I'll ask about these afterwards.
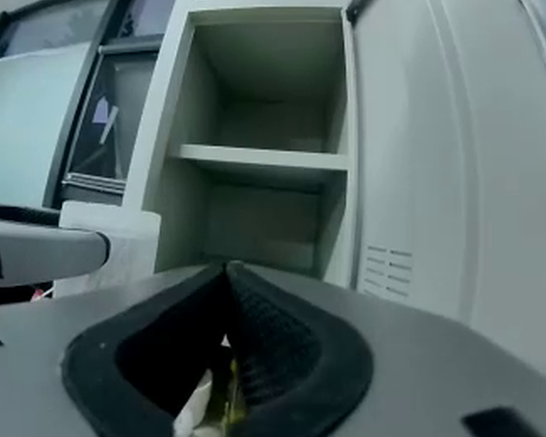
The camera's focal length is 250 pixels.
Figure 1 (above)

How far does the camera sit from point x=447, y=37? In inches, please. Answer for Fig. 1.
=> 5.9 in
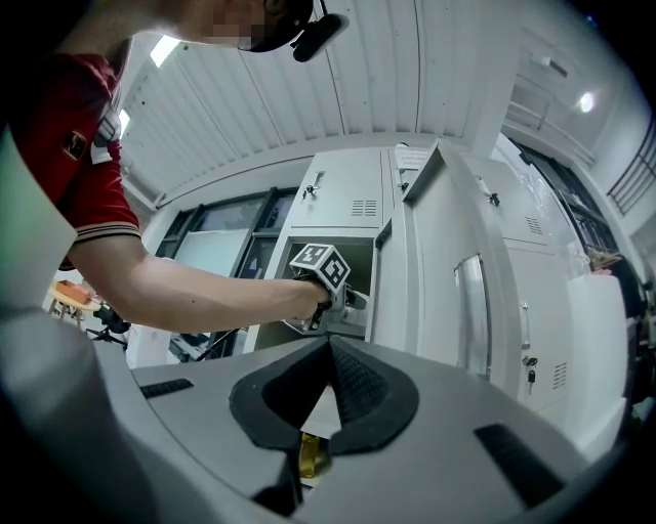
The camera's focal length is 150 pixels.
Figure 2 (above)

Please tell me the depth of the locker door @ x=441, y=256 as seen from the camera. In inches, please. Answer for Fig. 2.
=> 5.8 in
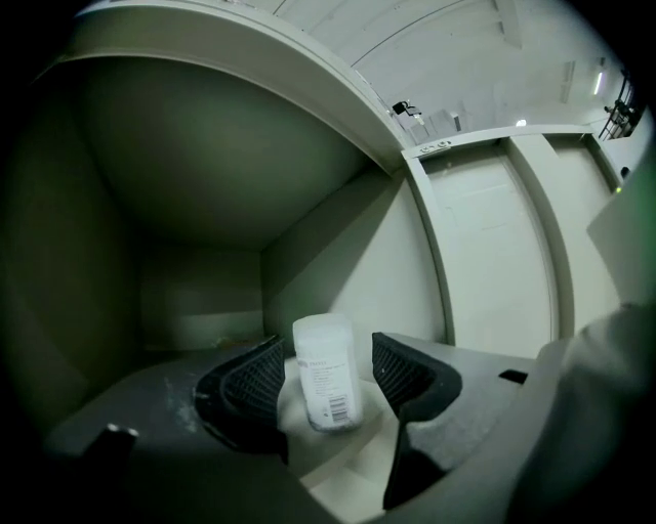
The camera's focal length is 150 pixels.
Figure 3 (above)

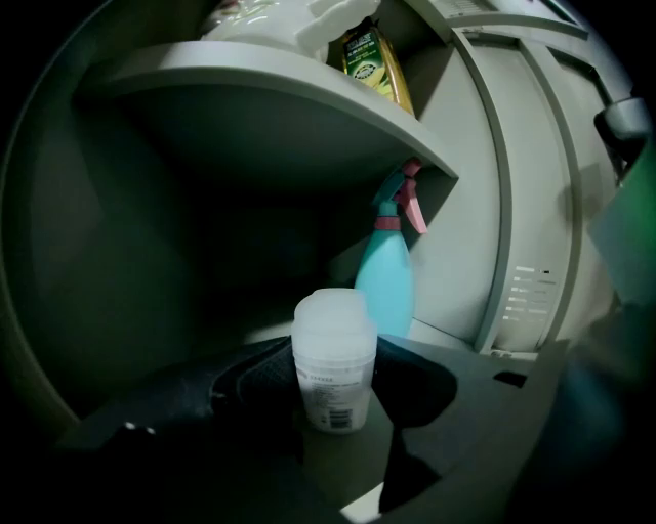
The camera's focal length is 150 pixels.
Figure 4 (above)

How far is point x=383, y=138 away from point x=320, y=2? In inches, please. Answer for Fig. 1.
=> 9.2 in
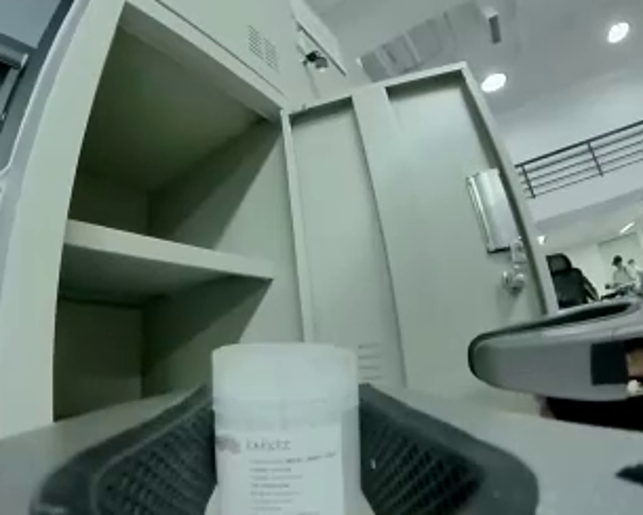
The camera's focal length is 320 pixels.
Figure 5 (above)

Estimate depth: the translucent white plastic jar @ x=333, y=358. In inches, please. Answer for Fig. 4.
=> 2.6 in
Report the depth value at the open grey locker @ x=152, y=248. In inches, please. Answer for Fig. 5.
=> 10.2 in
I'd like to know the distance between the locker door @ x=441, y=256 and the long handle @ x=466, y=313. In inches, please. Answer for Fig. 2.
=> 2.8 in
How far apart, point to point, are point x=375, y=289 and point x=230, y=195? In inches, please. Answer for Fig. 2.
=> 103.2 in
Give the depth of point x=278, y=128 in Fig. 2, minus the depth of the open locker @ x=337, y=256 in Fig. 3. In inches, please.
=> 47.2 in
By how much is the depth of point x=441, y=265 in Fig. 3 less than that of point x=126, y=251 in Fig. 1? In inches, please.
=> 2.4 in
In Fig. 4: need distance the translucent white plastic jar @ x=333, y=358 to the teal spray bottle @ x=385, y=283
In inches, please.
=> 4.1 in
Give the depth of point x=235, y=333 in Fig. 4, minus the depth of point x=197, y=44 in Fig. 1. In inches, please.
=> -7.0 in
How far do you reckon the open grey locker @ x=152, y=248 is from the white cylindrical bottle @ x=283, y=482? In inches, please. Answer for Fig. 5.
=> 9.1 in
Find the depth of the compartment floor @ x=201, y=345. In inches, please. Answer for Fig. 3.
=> 9.8 in
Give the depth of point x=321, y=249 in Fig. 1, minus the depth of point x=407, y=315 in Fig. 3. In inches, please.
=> 17.5 in
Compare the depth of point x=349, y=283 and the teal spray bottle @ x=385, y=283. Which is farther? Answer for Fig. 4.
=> point x=349, y=283
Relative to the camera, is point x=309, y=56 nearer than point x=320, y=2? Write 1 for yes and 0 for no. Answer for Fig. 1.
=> 0
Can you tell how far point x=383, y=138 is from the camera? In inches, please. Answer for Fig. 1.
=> 9.8 in
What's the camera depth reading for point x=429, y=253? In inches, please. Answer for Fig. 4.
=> 6.7 in
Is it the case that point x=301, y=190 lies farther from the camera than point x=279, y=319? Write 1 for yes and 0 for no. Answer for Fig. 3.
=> 0
